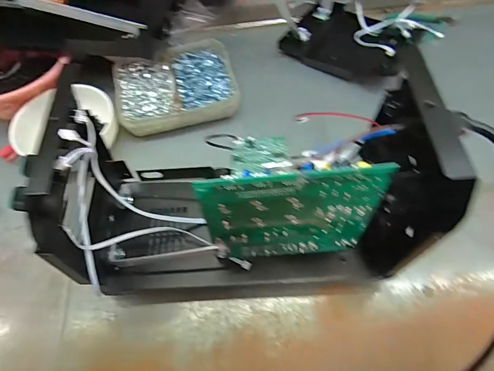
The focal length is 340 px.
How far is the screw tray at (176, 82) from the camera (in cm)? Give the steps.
Opposite edges: (115, 102), (235, 75)
Actual size ~ 19.1 cm
Size in the image = sqrt((235 - 115)**2 + (102 - 75)**2) = 123 px
Depth = focal length * actual size / size in the image = 340 * 19.1 / 123 = 52.8 cm
